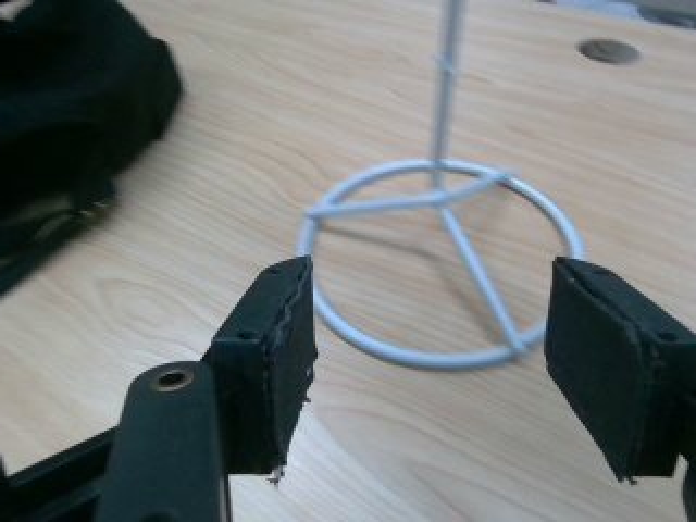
### What is the distance between the camera and the point at (18, 394)?
19.3 cm

### What is the distance between the camera and the point at (133, 233)?
25.3 cm

### What is the distance between the camera and the point at (366, 466)?
16.2 cm

### What is the distance between the camera and the point at (138, 33)?
29.3 cm

### What is the distance between the camera and the point at (681, 253)?
21.4 cm

### What is the distance between the camera and the point at (466, 429)?
16.7 cm

